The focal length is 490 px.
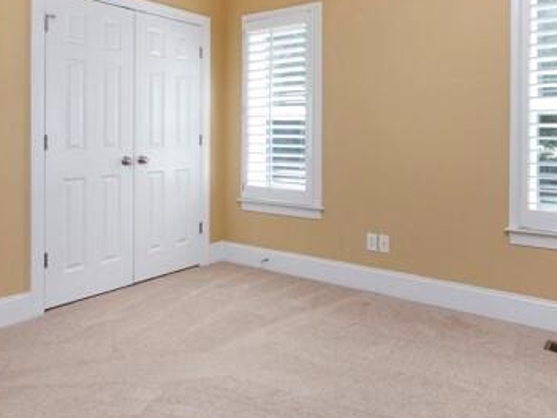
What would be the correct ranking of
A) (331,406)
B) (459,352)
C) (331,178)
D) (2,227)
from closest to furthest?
(331,406) → (459,352) → (2,227) → (331,178)

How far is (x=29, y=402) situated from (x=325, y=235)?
2306 mm

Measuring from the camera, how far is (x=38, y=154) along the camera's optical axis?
134 inches

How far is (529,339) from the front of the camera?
9.18ft

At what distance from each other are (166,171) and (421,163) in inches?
84.1

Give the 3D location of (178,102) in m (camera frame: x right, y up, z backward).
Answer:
(-0.85, 0.92, -4.25)

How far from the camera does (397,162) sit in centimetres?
352

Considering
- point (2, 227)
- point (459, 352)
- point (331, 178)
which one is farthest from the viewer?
point (331, 178)

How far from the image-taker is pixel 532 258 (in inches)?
116

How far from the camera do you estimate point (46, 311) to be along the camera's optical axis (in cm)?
354

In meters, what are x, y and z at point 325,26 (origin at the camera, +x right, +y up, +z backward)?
(0.38, 1.47, -3.81)

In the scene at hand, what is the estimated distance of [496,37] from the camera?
2.94 metres

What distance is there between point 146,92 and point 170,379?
235 centimetres

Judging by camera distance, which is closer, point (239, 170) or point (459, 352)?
point (459, 352)

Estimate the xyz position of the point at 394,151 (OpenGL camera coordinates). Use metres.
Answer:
(0.87, 0.43, -3.53)

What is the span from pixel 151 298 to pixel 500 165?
2635 mm

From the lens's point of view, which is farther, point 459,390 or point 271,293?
point 271,293

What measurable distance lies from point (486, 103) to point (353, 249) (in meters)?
1.50

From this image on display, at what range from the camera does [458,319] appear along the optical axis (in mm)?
3144

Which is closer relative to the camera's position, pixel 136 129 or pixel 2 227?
pixel 2 227

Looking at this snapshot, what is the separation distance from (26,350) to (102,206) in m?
1.19

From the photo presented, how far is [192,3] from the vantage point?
4249 millimetres

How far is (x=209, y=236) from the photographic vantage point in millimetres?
4651
